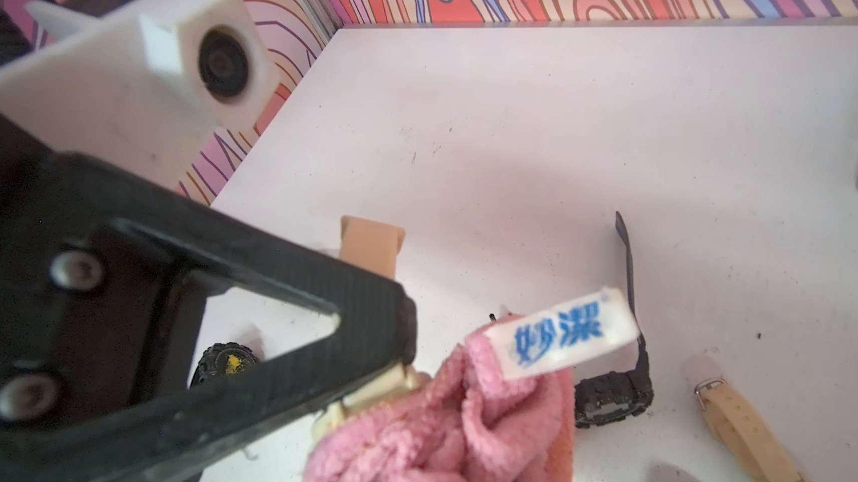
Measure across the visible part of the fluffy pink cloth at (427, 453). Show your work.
Real span ≈ 6.6 cm
Opposite edges: (312, 453), (572, 453)
Span in pixels = 572 - 312 = 260 px
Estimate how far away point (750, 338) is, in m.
0.22
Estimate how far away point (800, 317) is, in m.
0.22
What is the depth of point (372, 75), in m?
0.50
